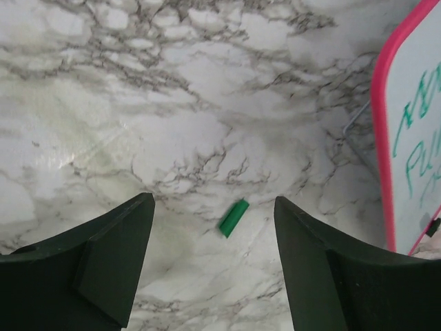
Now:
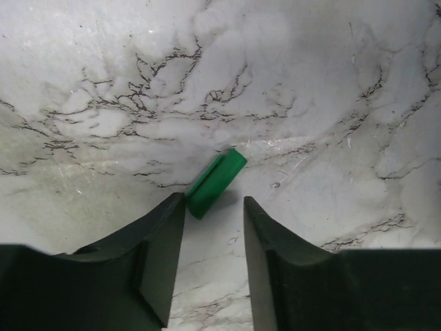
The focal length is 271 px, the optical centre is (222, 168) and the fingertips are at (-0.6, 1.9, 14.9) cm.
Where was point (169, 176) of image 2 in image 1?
[211, 214]
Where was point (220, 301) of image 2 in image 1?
[241, 301]
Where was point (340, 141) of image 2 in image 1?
[296, 193]
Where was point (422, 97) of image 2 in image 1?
[332, 170]
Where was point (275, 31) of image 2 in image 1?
[257, 143]
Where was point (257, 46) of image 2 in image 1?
[250, 150]
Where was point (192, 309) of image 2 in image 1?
[223, 308]
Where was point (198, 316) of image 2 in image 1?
[227, 314]
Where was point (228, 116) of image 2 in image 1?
[239, 182]
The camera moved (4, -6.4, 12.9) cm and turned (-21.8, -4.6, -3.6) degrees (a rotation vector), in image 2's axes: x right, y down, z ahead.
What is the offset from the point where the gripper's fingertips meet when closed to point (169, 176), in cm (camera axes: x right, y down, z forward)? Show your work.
In image 1: (211, 214)
Lens distortion: small
Corrected for the turn = (211, 214) rotated by (21.8, 4.6, 3.6) degrees = (233, 109)
Disparity in y = 109 - 176 = -67 px
Pixels from centre = 109 - 168 = -59 px
Depth = (focal length · move down - pixels from centre · move ahead) / disparity = (271 · (-6.4) - (-59) · 12.9) / (-67) = (-1734.4 - (-761.1)) / (-67) = -973.3 / (-67) = 14.5 cm
Right of the camera = (x - centre x) · depth / focal length = (169 - 222) · 14.5 / 271 = -2.8 cm
Down from the camera = (y - centre y) · depth / focal length = (176 - 168) · 14.5 / 271 = 0.4 cm
Offset = (right, down, depth) - fingertips = (-2.8, 0.4, 14.5) - (-0.6, 1.9, 14.9) = (-2.2, -1.5, -0.4) cm
Between the fingers? maybe
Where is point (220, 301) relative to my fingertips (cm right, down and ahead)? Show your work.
In image 1: (241, 301)
Lens distortion: small
Corrected for the turn = (241, 301) rotated by (21.8, 4.6, 3.6) degrees = (256, 191)
Disparity in y = 191 - 301 = -110 px
Pixels from centre = 191 - 168 = 23 px
Depth = (focal length · move down - pixels from centre · move ahead) / disparity = (271 · (-6.4) - 23 · 12.9) / (-110) = (-1734.4 - 296.7) / (-110) = -2031.1 / (-110) = 18.5 cm
Right of the camera = (x - centre x) · depth / focal length = (220 - 222) · 18.5 / 271 = -0.1 cm
Down from the camera = (y - centre y) · depth / focal length = (301 - 168) · 18.5 / 271 = 9.1 cm
Offset = (right, down, depth) - fingertips = (-0.1, 9.1, 18.5) - (-0.6, 1.9, 14.9) = (0.5, 7.2, 3.6) cm
Between the fingers? no
